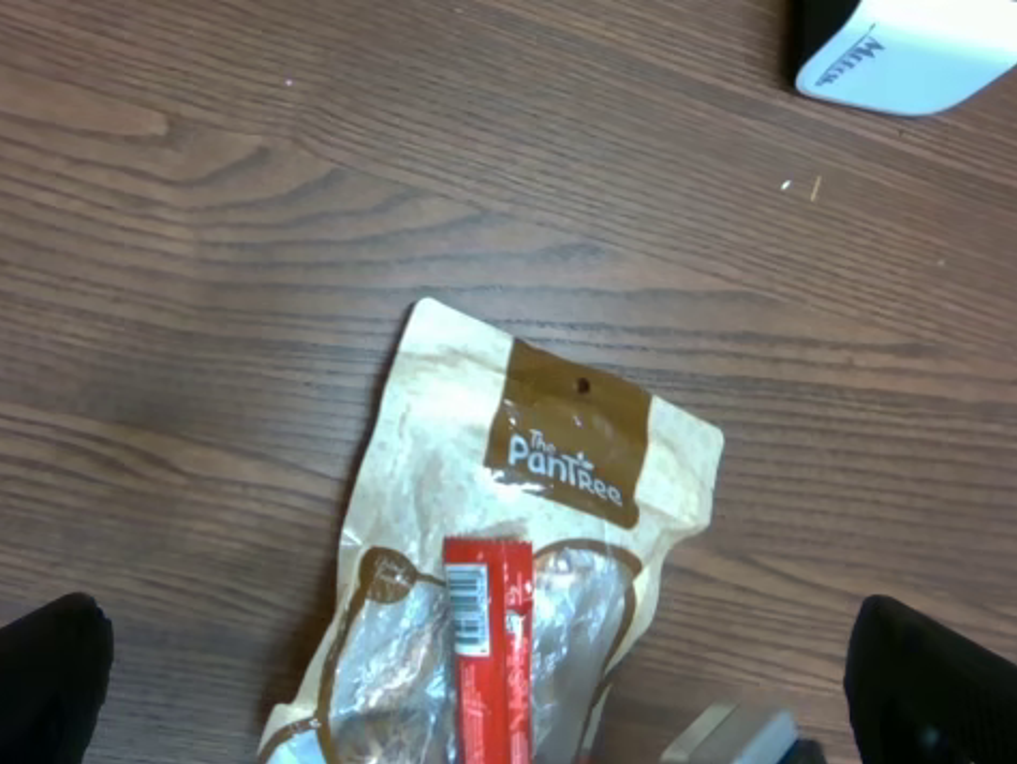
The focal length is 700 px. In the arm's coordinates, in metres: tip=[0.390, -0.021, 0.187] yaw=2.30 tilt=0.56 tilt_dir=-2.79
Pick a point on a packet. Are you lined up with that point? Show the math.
Packet: at (526, 449)
Spot straight below the gripper: (360, 502)
Error right in the picture ≈ 0.066 m
Error up in the picture ≈ 0.021 m
Picture right, in the arm's axes = (cos(yaw), sin(yaw)) = (cos(2.30), sin(2.30)) = (-0.666, 0.746)
Picture up, in the arm's axes = (-sin(yaw), cos(yaw)) = (-0.746, -0.666)
Move = error right × picture right + error up × picture up = 0.066 × (-0.666, 0.746) + 0.021 × (-0.746, -0.666) = (-0.060, 0.035) m
Goal = tip + move = (0.390, -0.021) + (-0.060, 0.035) = (0.330, 0.014) m
Distance to move = √((-0.060)² + 0.035²) = 0.069 m
Lined up (within 0.02 m)? 0.069 ≥ 0.02, so no
